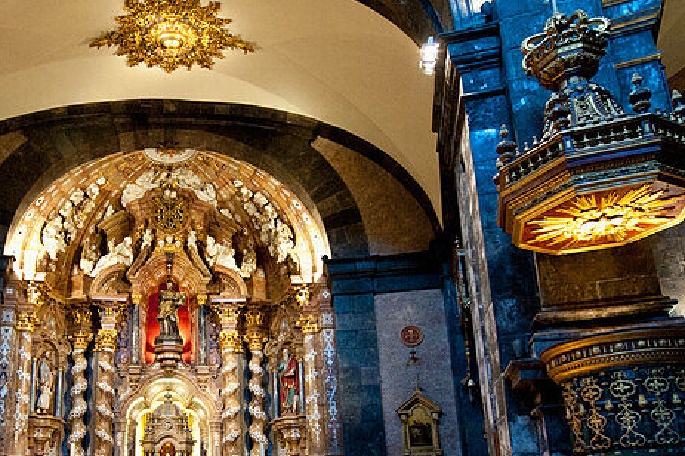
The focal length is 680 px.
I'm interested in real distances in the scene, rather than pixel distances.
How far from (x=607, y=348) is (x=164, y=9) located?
8125 mm

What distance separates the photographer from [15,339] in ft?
35.6

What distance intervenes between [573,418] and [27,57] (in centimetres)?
936

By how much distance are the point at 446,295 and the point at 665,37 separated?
15.3ft

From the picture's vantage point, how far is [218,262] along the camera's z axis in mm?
14358

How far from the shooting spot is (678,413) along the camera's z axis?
4.76 meters

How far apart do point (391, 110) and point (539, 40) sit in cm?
540

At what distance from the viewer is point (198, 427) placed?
530 inches

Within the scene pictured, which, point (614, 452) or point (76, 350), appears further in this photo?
point (76, 350)

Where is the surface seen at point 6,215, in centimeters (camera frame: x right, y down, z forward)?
(-598, -26, 1122)

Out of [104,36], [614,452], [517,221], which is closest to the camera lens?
[614,452]

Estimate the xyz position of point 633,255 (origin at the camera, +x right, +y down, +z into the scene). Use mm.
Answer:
(2244, 295, 6167)

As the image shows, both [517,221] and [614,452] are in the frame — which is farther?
[517,221]

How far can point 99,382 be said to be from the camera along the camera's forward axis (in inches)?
502

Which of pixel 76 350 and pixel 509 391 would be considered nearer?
pixel 509 391

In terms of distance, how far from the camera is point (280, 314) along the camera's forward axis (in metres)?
13.8

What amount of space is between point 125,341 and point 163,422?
1940 millimetres

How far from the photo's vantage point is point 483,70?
7.36m

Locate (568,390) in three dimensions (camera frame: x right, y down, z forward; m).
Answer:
(1.52, 1.18, 5.09)

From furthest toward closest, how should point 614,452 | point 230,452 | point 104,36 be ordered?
point 230,452
point 104,36
point 614,452

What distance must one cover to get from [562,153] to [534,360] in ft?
5.03

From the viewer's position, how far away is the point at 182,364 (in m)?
13.4

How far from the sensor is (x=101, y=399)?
41.6 ft
